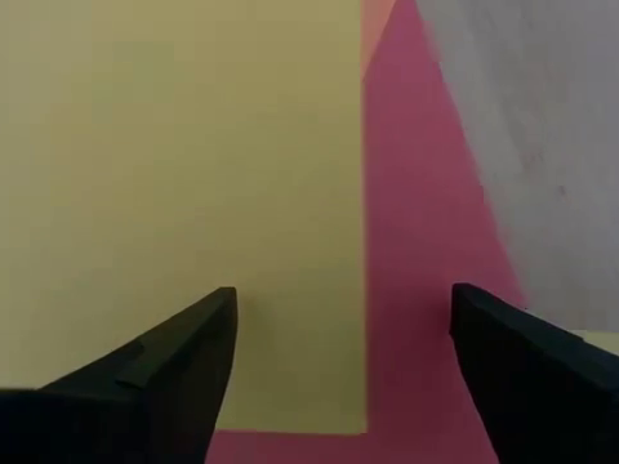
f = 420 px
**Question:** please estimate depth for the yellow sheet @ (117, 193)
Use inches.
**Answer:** Around 4.9 inches.

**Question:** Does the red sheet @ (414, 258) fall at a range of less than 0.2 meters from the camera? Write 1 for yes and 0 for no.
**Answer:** 1

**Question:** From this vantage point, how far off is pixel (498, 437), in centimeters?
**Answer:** Around 8.3 centimeters.

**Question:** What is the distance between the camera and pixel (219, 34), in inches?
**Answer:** Around 5.1 inches.

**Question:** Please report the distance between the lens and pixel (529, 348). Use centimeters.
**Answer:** Around 7.3 centimeters.

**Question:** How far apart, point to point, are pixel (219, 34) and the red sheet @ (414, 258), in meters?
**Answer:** Around 0.090 meters.

